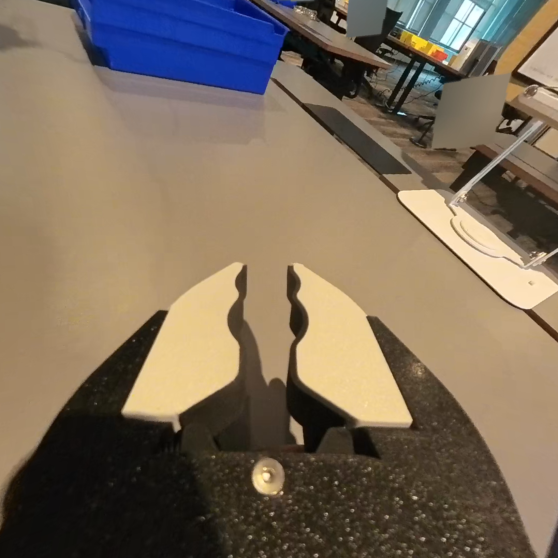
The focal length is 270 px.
Q: In this picture, how far from the camera is the spot at pixel x=385, y=304 (millimeters)? Format: JSON
A: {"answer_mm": 265}
Q: The spot at pixel x=58, y=215: more than 500 mm from the lens or not? Format: JSON
A: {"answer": false}
Q: What's the depth to the spot at pixel x=272, y=246 (millimeters)? Format: JSON
A: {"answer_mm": 263}
Q: what depth is the spot at pixel x=277, y=258 at
Measure in millimeters. Format: JSON
A: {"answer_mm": 255}
Q: Now determine: the spot at pixel x=219, y=81 or the spot at pixel x=132, y=254, which is farther from the camera? Format: JSON
A: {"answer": "spot at pixel x=219, y=81"}
